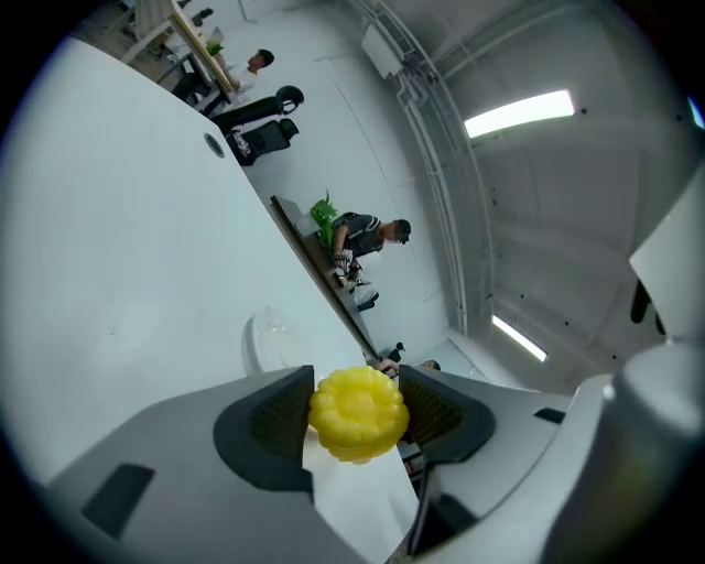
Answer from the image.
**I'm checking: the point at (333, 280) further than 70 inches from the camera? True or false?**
false

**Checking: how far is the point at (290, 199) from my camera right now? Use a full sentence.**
Relative to the camera, the point at (290, 199) sits at a depth of 245.5 centimetres.

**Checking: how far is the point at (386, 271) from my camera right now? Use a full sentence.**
The point at (386, 271) lies at roughly 322.4 centimetres from the camera.

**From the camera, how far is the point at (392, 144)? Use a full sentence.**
The z-distance from the camera to the point at (392, 144) is 235.8 centimetres.

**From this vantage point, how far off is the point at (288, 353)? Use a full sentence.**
From where the picture was taken, the point at (288, 353) is about 18.5 centimetres away.

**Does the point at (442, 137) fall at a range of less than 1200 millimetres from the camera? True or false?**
false

